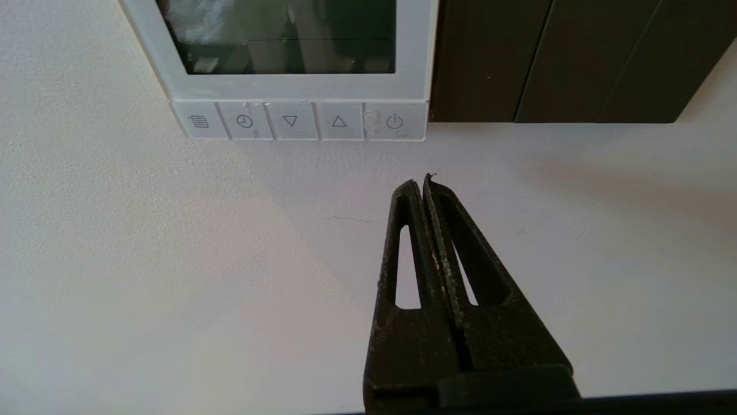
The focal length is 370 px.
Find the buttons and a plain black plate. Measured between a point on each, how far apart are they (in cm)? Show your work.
Buttons: pixel (299, 121), depth ~ 12.3 cm
Plain black plate: pixel (547, 58), depth ~ 11.0 cm
Offset in the image plane ~ 7.8 cm
Depth offset = 12.3 - 11.0 = 1.3 cm
Straight-line distance = sqrt(offset in the image plane**2 + depth offset**2) = sqrt(7.8**2 + 1.3**2) = 7.9 cm
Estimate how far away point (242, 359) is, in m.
0.250
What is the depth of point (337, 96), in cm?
11.5
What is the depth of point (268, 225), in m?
0.175
